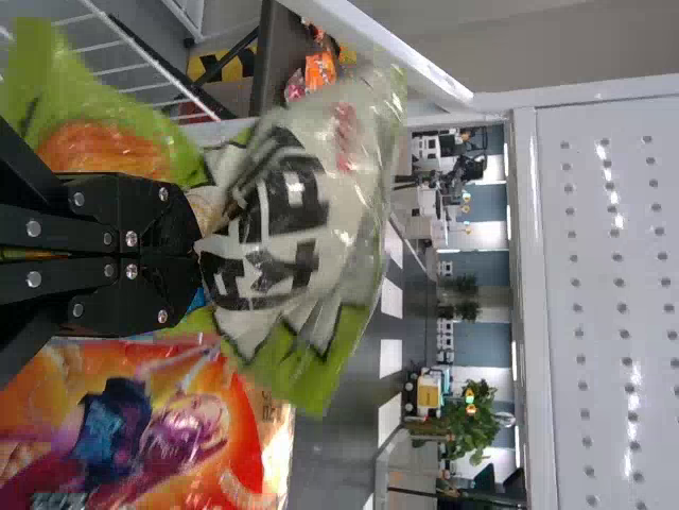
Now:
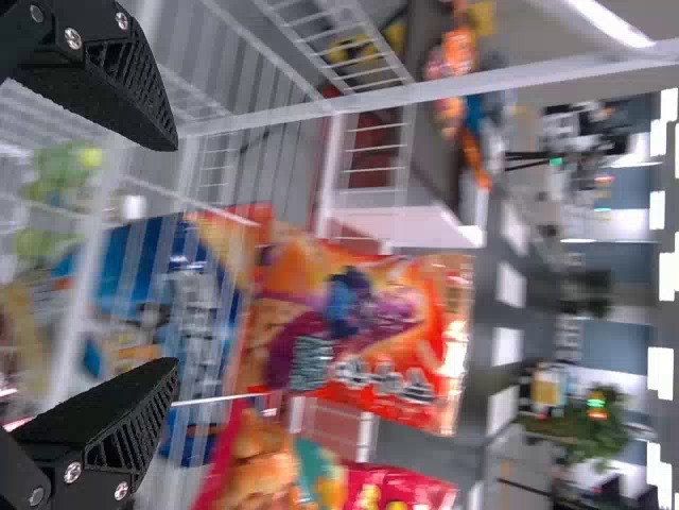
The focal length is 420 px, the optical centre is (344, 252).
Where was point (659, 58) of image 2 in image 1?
[478, 112]
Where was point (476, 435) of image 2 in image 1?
[367, 448]
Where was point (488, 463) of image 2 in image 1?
[379, 475]
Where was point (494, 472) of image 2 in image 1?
[385, 482]
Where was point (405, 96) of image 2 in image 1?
[214, 135]
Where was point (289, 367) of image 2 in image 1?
out of view
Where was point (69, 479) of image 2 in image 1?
out of view
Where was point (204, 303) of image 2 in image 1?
out of view
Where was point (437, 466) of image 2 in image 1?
[329, 489]
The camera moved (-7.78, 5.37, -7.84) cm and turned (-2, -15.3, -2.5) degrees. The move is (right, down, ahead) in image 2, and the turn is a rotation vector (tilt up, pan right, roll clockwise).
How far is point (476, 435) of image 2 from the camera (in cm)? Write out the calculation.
Match in image 1: (367, 448)
Lens distortion: small
Corrected for the turn = (367, 448) rotated by (2, 15.3, 2.5) degrees = (474, 443)
Shift in y = 443 - 435 = 8 px, too small to triangulate
Depth by eye ≈ 485.5 cm
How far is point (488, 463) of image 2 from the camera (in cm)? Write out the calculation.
Match in image 1: (379, 475)
Lens distortion: small
Corrected for the turn = (379, 475) rotated by (2, 15.3, 2.5) degrees = (485, 472)
Shift in y = 472 - 463 = 9 px, too small to triangulate
Depth by eye ≈ 518.8 cm
